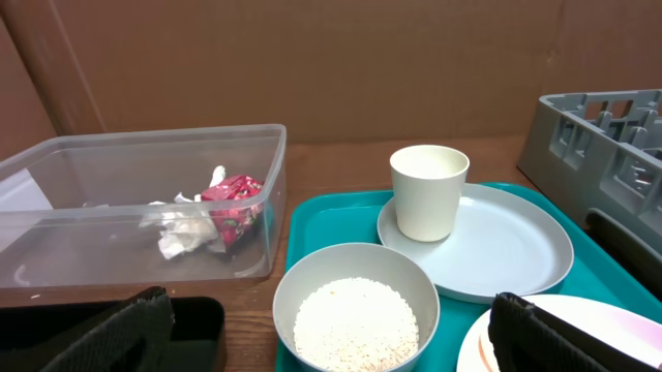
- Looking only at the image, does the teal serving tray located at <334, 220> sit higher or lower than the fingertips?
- higher
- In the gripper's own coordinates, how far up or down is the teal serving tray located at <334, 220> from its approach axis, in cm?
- 14.3cm down
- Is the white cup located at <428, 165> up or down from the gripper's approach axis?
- down
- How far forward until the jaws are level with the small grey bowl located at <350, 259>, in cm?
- 17.0cm
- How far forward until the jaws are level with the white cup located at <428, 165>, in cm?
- 26.5cm
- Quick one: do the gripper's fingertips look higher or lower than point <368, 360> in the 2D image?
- higher
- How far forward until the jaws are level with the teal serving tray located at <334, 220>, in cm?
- 27.6cm
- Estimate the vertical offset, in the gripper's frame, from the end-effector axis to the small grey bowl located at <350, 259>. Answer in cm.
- 11.8cm down
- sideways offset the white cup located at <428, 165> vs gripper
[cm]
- 10.4cm right
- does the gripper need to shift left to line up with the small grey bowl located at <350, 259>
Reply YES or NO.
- NO
